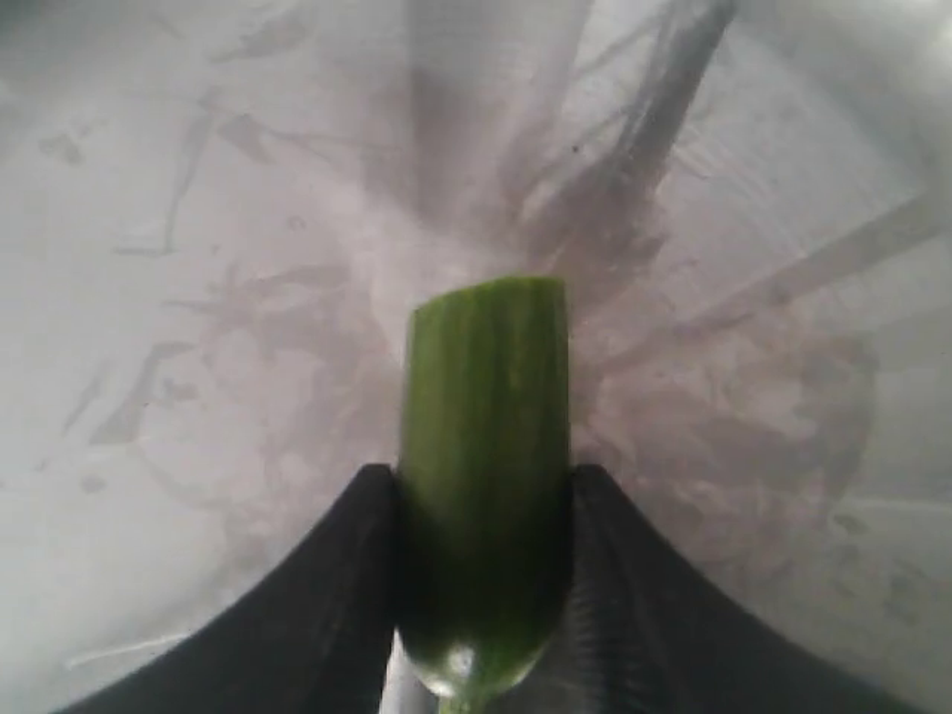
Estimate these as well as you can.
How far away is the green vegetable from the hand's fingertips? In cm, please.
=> 2.2 cm
